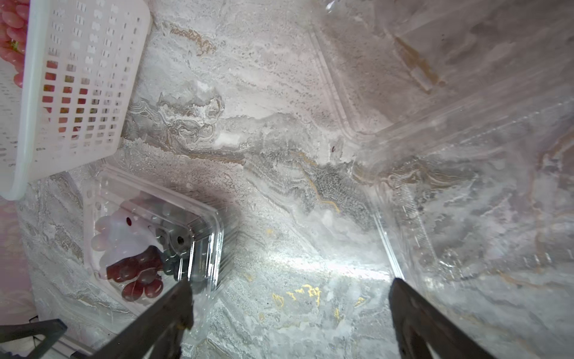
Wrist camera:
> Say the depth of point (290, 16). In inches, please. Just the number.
7.3
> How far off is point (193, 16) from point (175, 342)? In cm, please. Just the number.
27.7
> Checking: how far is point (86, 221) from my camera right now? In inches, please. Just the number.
14.1
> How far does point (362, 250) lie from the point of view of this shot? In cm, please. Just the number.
18.7
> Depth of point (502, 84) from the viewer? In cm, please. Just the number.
13.9
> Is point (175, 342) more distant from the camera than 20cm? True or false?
false
